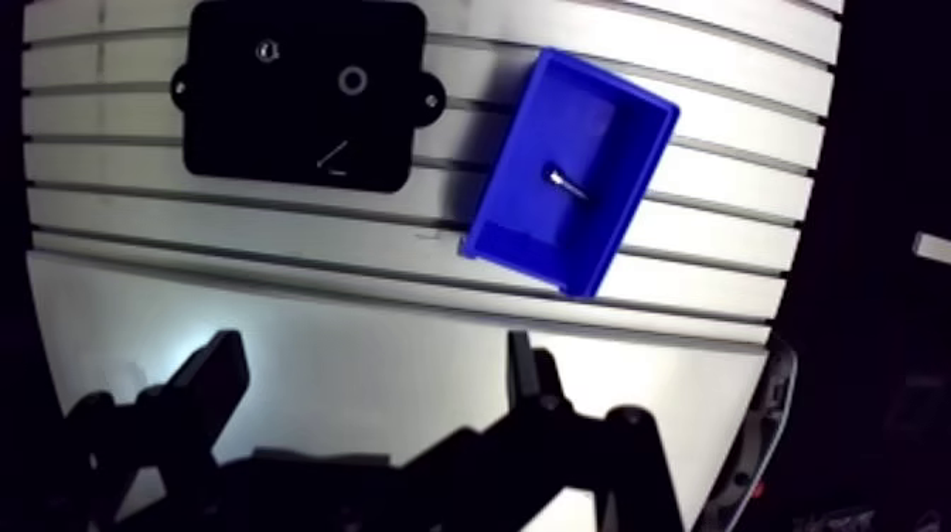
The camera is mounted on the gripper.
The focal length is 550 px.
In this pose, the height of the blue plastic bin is 67 mm.
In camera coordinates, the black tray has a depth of 402 mm.
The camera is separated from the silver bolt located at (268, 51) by 387 mm.
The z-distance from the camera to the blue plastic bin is 415 mm.
